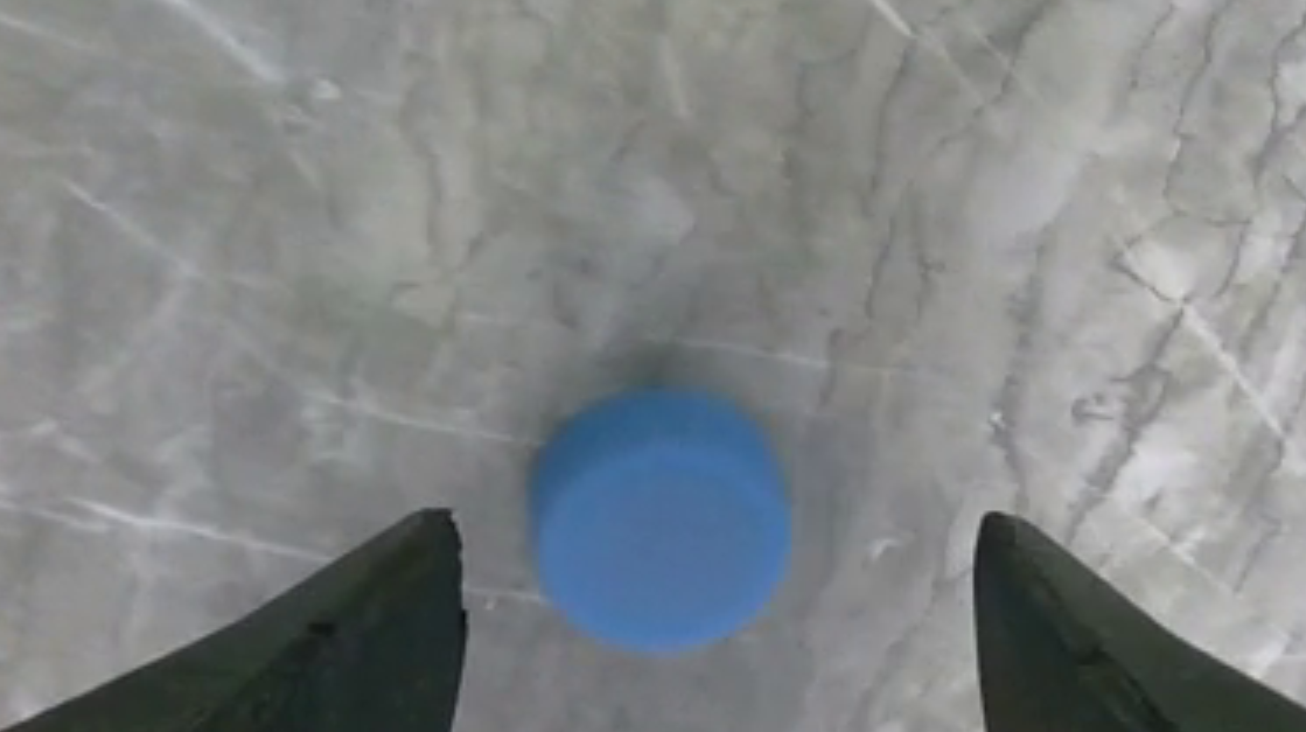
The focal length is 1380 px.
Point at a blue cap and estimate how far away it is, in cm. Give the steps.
Position in the image: (660, 506)
Edge pixels: (660, 390), (660, 653)
Size in pixels = 653 − 390 = 263 px
Physical size ≈ 3.3 cm
Distance = focal length × physical size / size in pixels = 1380 × 3.3 / 263 = 17.3 cm
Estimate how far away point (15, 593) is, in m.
0.172
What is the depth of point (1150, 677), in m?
0.096
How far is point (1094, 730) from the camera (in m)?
0.092
